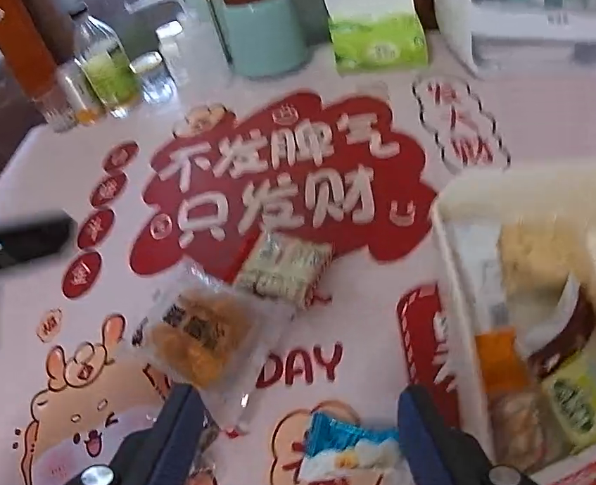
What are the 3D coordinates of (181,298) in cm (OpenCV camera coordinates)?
(-9.2, 4.3, 33.0)

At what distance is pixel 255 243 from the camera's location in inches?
16.08

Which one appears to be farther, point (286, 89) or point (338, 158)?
point (286, 89)

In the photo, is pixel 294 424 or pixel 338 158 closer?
pixel 294 424

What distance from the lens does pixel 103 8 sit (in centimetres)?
59.3

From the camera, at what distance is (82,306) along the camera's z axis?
1.332 feet

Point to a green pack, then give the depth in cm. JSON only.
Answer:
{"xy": [583, 405], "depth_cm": 22.6}

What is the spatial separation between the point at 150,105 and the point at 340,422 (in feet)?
1.875

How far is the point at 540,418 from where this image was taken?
0.228 metres

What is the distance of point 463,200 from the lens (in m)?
0.310

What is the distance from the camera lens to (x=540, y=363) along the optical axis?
0.263 m

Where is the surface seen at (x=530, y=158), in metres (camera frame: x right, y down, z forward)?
(0.250, -0.095, 0.411)

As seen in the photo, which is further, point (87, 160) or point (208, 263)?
point (87, 160)

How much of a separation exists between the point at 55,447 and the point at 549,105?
66.5cm

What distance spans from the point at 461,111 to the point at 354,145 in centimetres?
14.4

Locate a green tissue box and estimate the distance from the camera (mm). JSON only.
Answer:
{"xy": [376, 32], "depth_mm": 527}

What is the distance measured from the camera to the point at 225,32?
0.574 m

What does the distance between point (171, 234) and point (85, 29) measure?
0.384 m

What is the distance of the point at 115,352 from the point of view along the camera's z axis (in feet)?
1.189

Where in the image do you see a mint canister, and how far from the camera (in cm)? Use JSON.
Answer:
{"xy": [263, 32], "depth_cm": 54.5}
